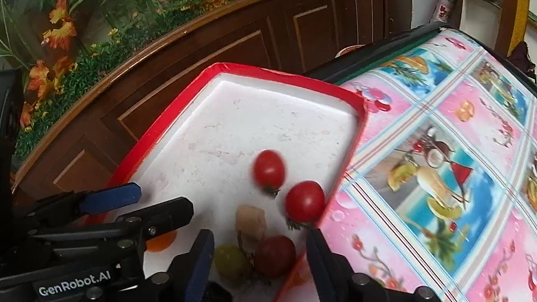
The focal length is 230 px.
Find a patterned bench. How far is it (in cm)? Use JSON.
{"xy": [449, 192], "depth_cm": 15.7}
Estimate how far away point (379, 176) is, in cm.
18.6
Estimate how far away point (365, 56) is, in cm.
27.9
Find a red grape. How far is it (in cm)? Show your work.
Pixel: (276, 256)
Edge pixels: (250, 262), (296, 253)
Span in pixels = sqrt((296 - 250)**2 + (262 - 253)**2) = 47 px
Actual span ~ 3.2 cm
Depth = focal length * actual span / span in pixels = 230 * 3.2 / 47 = 15.7 cm
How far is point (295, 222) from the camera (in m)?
0.178
